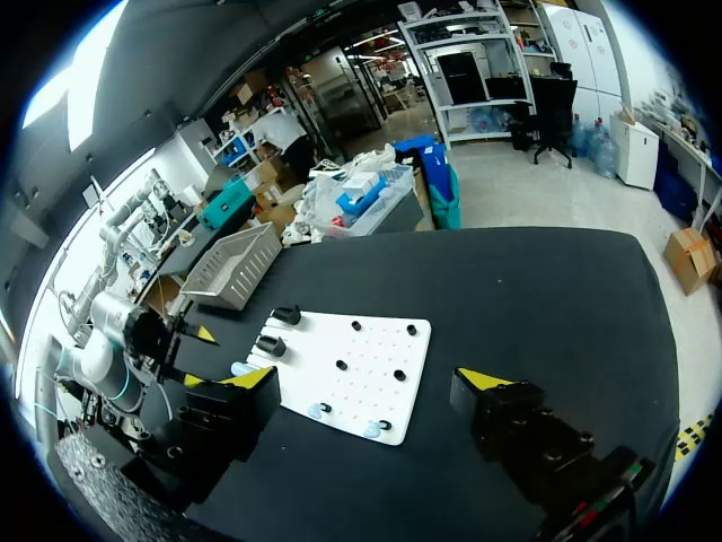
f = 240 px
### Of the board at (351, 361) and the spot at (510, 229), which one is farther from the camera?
I think the spot at (510, 229).

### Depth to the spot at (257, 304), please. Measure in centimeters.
Approximately 49.2 centimeters.

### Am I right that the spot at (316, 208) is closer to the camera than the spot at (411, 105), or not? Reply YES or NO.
YES

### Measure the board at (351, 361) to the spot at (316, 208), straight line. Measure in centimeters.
Straight line: 89.7 centimeters.

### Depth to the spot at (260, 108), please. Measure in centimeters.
The camera is 265.3 centimeters from the spot at (260, 108).

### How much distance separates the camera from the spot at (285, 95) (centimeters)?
Depth: 239.4 centimeters.

